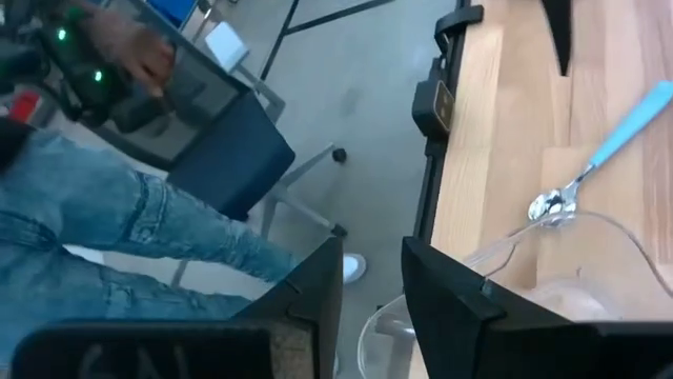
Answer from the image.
Would nudging the silver-bowled spoon near (554,201) rightward in the camera's view give it more room from the light-blue plastic handle near (655,101)?

no

If the light-blue plastic handle near (655,101) had to be moved to sit on the centre marker, should it go right or left?

left

